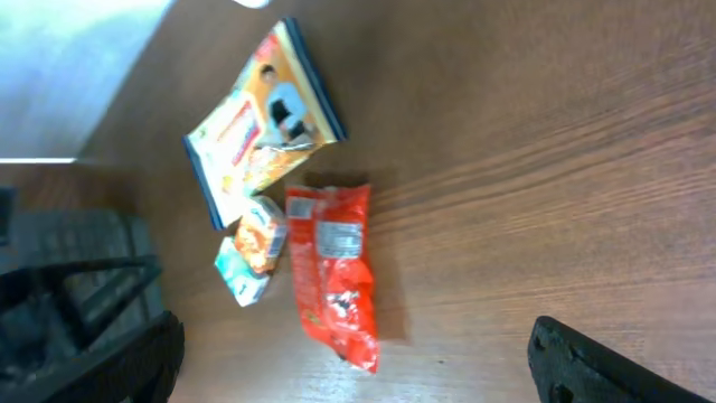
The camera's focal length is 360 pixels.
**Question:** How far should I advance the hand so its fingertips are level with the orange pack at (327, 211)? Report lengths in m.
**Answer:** 0.221 m

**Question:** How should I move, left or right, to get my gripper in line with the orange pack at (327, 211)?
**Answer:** Left

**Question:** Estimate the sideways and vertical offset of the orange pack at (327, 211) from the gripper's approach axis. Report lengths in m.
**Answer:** 0.026 m left, then 0.073 m down

